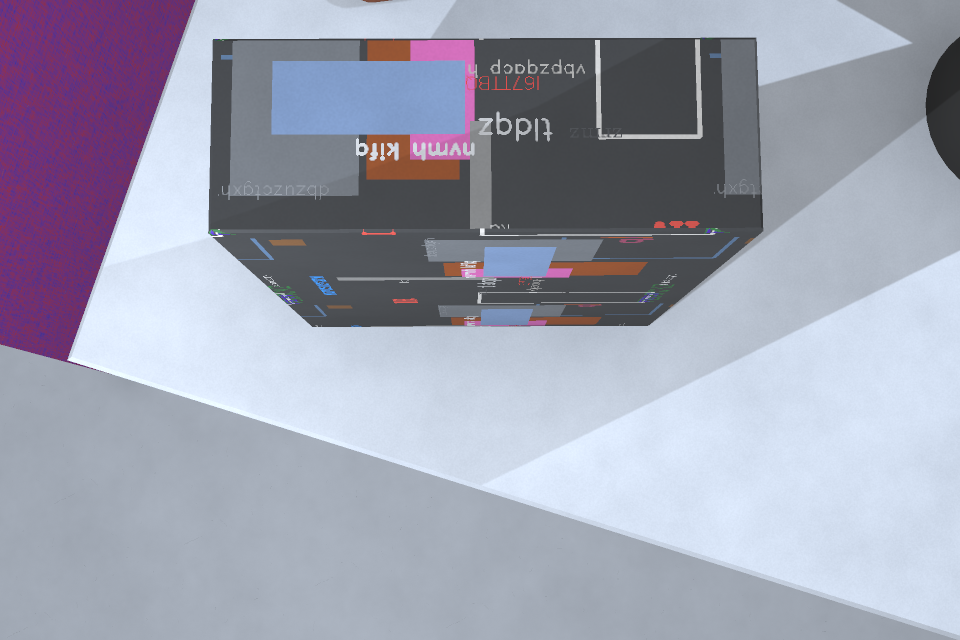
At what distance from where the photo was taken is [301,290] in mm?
423

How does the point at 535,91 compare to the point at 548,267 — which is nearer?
the point at 535,91

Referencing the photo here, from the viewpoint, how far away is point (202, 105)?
54.4cm

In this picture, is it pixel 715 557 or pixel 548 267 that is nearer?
pixel 548 267

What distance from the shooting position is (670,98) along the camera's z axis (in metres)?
0.33

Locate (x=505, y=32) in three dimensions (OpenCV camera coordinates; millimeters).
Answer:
(12, -131, 549)

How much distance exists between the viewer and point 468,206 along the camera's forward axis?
0.32 metres

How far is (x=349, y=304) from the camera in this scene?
18.08 inches

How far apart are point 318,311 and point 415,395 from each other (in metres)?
0.07

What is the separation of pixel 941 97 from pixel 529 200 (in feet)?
0.94

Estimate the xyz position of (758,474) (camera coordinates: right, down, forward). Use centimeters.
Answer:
(12.1, 6.7, 52.5)

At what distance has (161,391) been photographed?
4.562 feet

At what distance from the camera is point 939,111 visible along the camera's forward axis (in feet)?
1.74

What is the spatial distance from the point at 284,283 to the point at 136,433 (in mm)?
1041

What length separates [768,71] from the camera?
547 millimetres

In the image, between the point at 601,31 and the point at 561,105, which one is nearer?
the point at 561,105

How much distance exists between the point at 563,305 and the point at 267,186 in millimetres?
171
